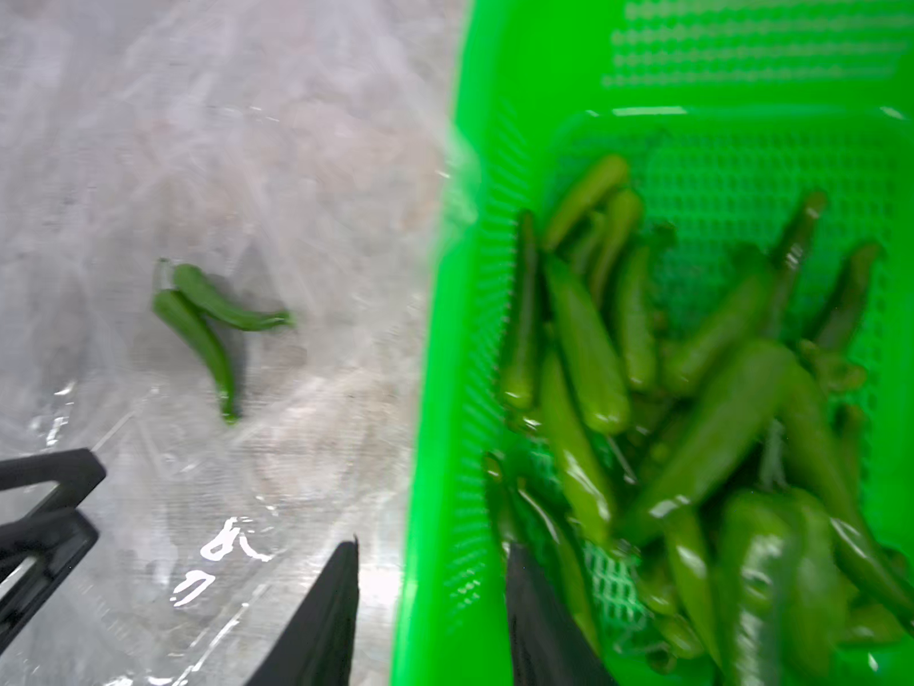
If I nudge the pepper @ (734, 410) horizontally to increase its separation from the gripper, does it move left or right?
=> right
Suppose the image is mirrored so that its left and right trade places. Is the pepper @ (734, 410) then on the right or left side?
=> left
